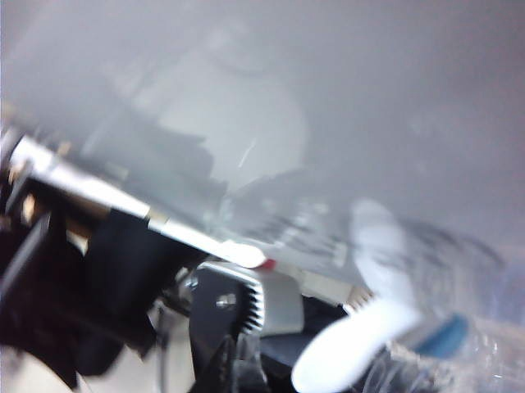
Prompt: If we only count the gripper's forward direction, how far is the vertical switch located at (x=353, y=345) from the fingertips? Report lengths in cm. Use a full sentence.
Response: The along-axis distance from the fingertips to the vertical switch located at (x=353, y=345) works out to 1.9 centimetres.

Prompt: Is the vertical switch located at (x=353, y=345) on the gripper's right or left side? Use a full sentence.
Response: To line up with the vertical switch located at (x=353, y=345), the gripper must shift right.

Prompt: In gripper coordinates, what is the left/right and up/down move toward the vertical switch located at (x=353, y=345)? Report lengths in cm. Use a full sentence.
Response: To line the gripper up with the vertical switch located at (x=353, y=345) in its own frame, it should move 3.7 centimetres right and 2.6 centimetres down.

